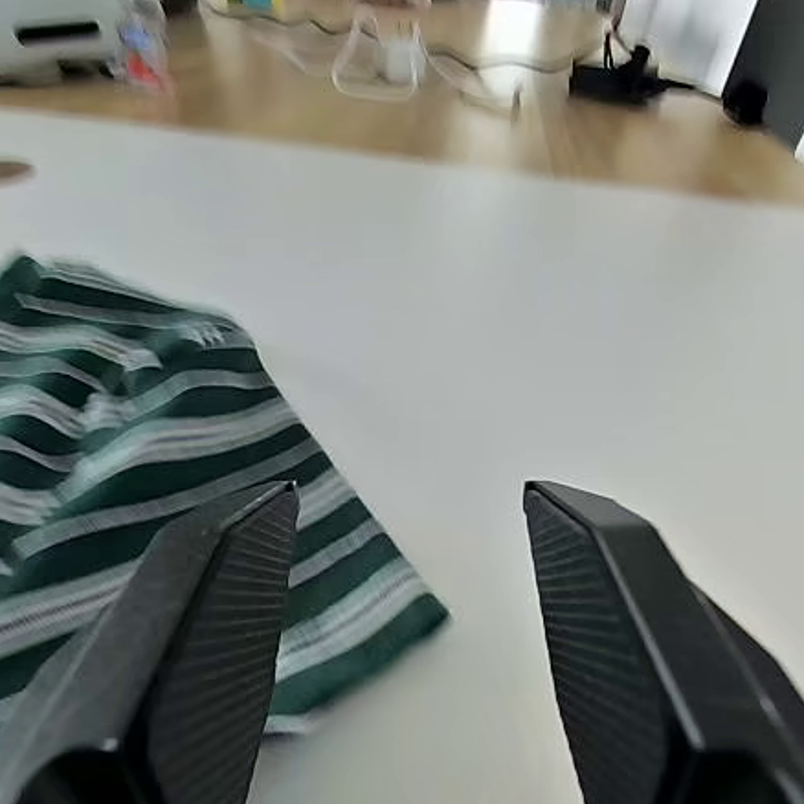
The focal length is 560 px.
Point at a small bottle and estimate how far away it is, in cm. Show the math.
Pixel: (142, 61)
Edges: (120, 40), (166, 40)
Size in pixels = 166 - 120 = 46 px
Actual size: about 3.6 cm
Depth = focal length * actual size / size in pixels = 560 * 3.6 / 46 = 43.8 cm
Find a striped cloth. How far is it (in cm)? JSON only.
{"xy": [32, 415], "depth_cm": 16.1}
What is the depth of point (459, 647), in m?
0.13
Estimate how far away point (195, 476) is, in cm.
15.0
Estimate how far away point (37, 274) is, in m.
0.21
